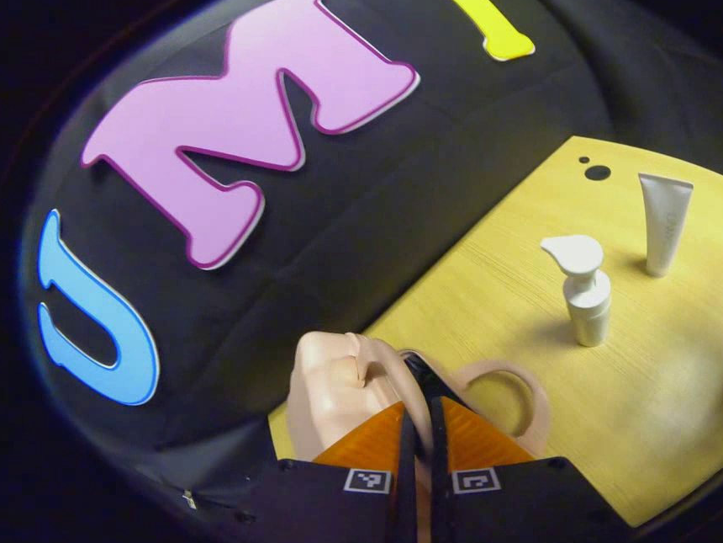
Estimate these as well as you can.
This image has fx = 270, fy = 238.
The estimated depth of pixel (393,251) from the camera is 436 mm.
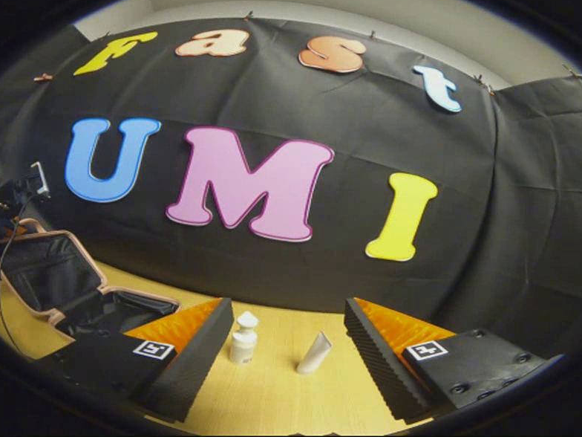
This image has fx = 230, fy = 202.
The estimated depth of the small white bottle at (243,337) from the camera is 356 mm.
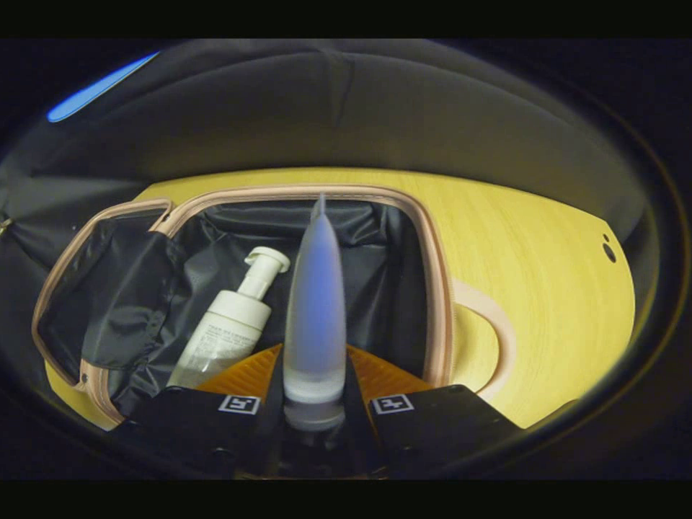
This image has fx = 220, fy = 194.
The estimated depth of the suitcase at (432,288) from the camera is 131 mm.
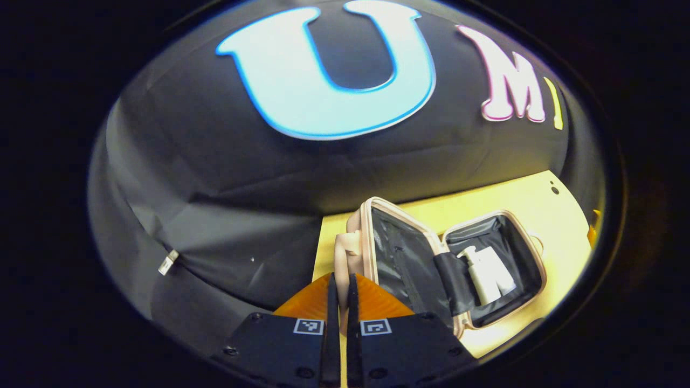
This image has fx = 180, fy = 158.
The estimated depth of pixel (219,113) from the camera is 191 mm.
